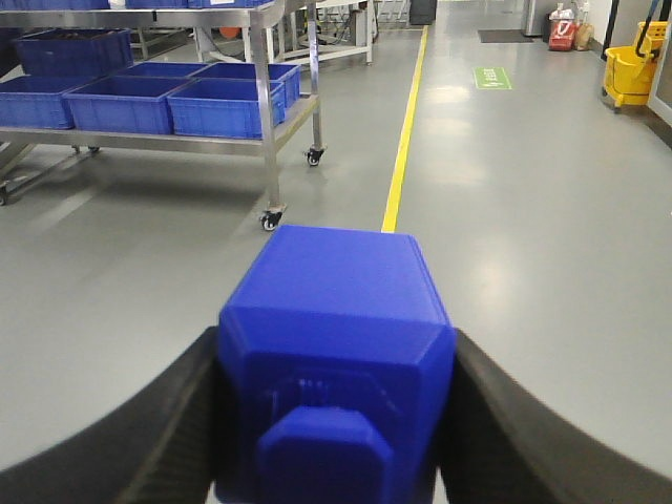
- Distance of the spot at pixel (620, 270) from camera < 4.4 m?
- Yes.
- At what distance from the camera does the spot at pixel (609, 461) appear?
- Approximately 0.07 m.
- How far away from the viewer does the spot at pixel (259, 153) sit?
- Approximately 2.04 m.
